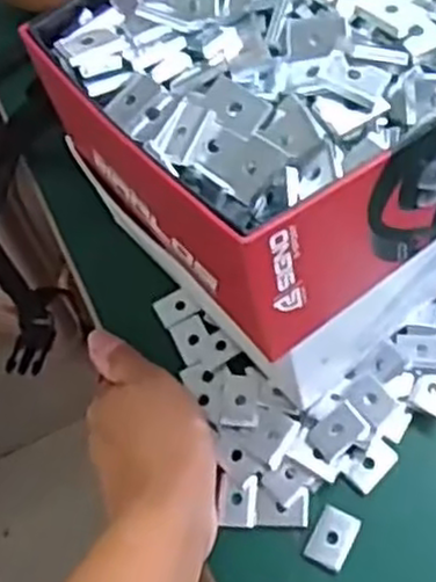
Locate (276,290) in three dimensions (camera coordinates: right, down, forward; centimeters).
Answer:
(2.4, 0.0, 33.9)

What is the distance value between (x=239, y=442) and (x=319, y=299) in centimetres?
13.3

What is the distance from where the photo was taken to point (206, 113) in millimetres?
361

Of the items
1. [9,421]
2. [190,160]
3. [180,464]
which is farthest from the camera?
[9,421]

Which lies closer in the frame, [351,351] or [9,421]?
[351,351]

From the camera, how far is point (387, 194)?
0.337 meters

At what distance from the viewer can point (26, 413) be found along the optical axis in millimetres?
1446

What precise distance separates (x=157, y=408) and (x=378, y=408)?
11.9 centimetres

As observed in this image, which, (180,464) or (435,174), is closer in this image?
(435,174)

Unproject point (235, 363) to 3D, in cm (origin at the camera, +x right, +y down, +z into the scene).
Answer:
(1.1, 4.1, 49.1)

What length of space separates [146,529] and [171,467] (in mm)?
39

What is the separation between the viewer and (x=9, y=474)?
1.175m

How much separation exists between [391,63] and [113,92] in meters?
0.127

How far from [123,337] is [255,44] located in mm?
210

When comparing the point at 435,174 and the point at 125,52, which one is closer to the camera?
the point at 435,174

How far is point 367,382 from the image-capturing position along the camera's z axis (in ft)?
1.515

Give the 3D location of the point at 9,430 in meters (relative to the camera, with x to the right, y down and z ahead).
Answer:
(-0.341, 0.227, 1.433)

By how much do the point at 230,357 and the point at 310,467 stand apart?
78 mm

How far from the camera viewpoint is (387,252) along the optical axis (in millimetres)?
370

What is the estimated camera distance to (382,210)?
1.132 feet

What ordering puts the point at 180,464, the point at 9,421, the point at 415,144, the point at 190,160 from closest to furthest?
the point at 415,144, the point at 190,160, the point at 180,464, the point at 9,421

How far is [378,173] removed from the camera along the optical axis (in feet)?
1.063

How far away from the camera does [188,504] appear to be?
1.405 feet
